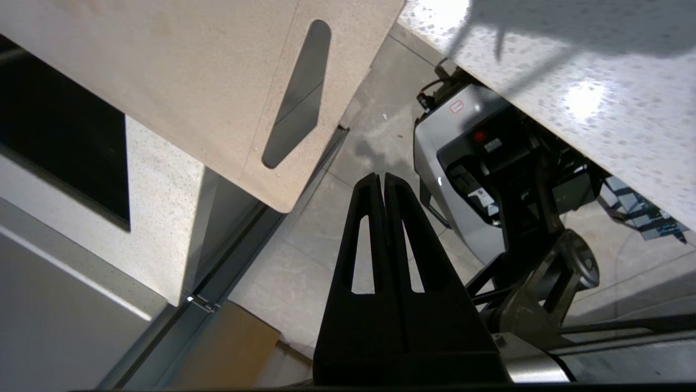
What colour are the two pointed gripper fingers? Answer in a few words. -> Black
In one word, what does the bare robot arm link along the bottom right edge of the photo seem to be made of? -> Metal
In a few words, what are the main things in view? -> Gripper fingers, speckled countertop, panel with slot, robot equipment, tiled floor
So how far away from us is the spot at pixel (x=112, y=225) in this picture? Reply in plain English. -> Its depth is about 564mm.
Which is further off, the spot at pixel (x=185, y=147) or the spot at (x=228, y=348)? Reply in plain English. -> The spot at (x=228, y=348) is deeper.
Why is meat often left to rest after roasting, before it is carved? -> Resting helps the meat keep more of its juices when it is cut.
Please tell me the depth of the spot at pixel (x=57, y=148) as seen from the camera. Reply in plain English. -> Roughly 597mm.
